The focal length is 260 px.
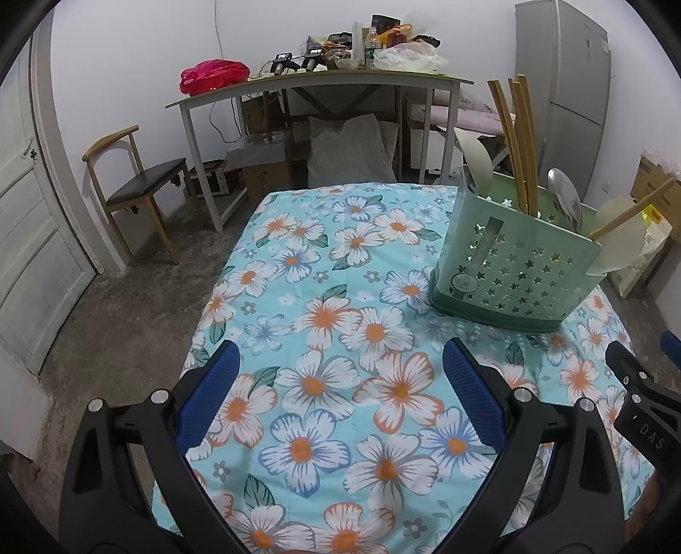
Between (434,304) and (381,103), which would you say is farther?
(381,103)

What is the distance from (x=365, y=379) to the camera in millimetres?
204

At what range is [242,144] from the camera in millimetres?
1127

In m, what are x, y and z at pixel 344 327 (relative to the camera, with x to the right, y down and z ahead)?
(0.003, 0.052, 0.240)

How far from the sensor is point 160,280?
40.03 inches

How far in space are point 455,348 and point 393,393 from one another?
0.377 feet

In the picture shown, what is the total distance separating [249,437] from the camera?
0.541 feet

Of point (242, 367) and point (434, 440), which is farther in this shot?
point (242, 367)

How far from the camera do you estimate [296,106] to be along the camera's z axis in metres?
1.687

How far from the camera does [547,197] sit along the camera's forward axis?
7.22 inches

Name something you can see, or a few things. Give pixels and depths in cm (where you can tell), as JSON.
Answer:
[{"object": "wooden chair", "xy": [135, 183], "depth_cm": 93.4}, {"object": "white door", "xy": [29, 238]}, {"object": "cluttered desk", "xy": [319, 81], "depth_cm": 72.7}, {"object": "cloth", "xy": [323, 324], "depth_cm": 24.5}, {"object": "holder", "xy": [510, 268], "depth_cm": 19.2}]

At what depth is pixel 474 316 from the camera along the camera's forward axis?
245 millimetres

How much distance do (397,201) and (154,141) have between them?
62.23 inches

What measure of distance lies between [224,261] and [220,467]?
1061mm

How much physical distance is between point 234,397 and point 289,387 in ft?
0.164

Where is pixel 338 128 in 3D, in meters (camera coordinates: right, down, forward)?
(-0.022, -0.795, 1.300)

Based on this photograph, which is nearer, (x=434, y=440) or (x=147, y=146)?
(x=434, y=440)

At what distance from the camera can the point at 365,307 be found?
25.6cm
